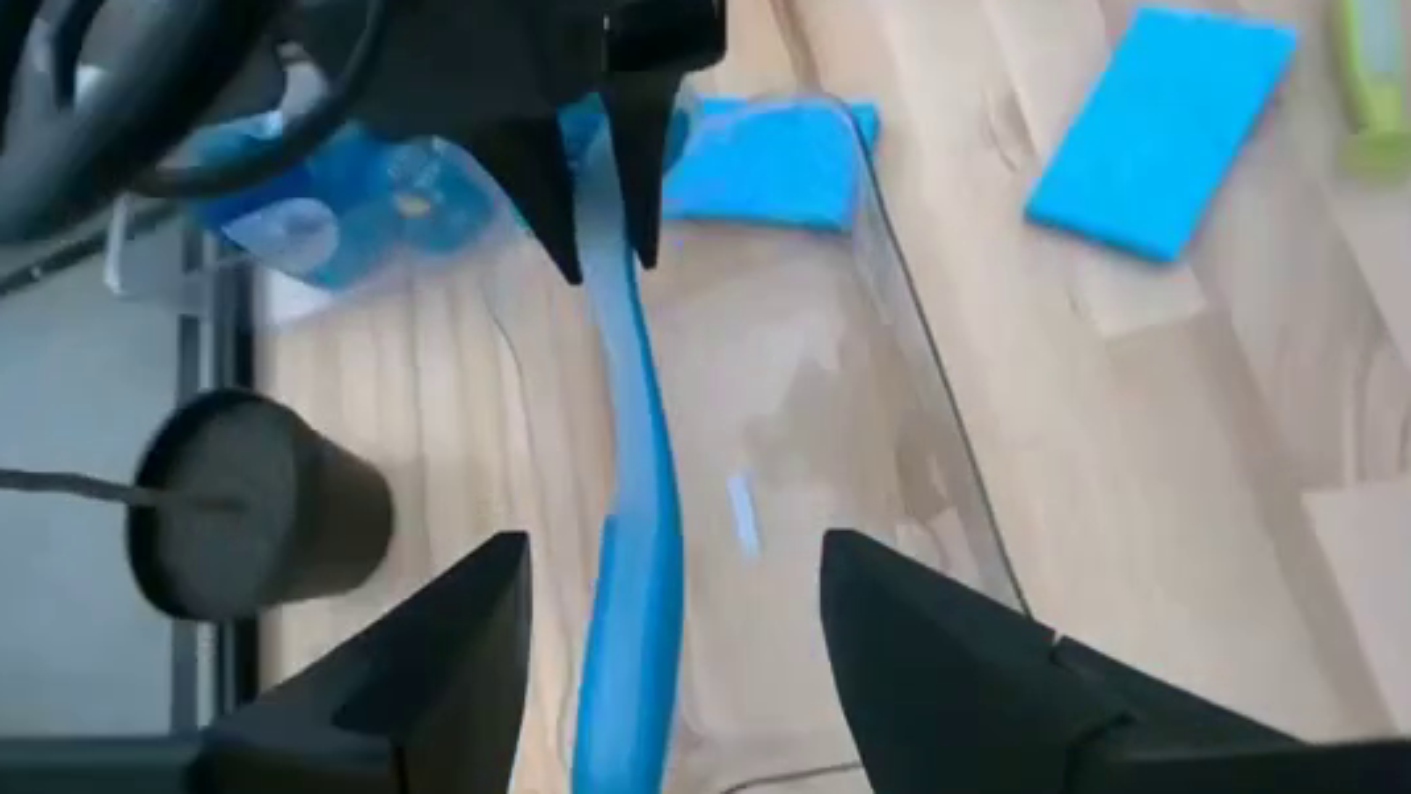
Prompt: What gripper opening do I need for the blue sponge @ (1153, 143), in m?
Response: 0.062 m

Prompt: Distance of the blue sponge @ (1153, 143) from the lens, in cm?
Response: 35.7 cm

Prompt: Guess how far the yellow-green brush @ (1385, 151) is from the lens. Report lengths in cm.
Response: 32.7 cm

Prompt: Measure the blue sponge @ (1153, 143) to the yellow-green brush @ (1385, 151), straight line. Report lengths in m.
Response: 0.077 m

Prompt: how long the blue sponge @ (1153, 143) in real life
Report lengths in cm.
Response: 10.7 cm

